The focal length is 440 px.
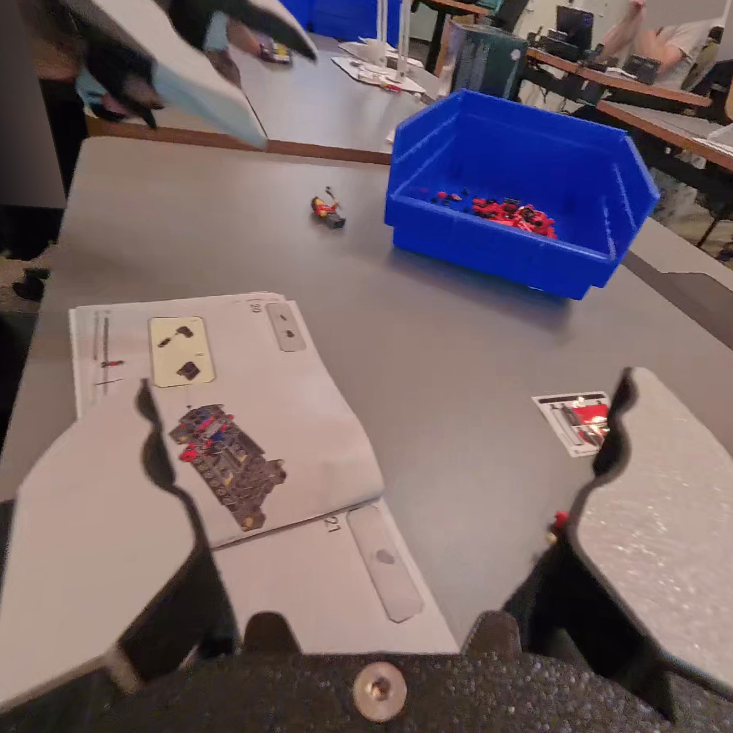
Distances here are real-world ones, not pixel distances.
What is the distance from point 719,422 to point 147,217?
491 mm

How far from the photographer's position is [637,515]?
7.1cm

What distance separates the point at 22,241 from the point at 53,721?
69.0 centimetres

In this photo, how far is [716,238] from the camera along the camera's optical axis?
9.566 feet

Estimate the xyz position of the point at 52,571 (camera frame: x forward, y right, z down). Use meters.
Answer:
(0.068, -0.047, 0.031)

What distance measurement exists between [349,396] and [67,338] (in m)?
0.17

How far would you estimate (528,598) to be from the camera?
7.75 inches

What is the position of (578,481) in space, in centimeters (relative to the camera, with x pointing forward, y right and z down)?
(25.5, 12.9, 6.9)

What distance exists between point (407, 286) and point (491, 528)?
0.23 meters

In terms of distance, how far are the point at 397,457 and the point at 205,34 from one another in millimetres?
283

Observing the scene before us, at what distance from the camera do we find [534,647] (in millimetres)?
182

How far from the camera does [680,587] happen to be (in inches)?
2.37

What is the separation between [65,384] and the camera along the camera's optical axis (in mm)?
245

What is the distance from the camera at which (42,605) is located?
6.3 cm

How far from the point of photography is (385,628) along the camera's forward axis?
17.7 centimetres

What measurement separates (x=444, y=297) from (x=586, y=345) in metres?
0.13

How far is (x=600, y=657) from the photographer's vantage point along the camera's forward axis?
61 millimetres

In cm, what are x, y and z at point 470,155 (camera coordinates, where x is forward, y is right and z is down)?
(60.4, 14.6, -28.5)
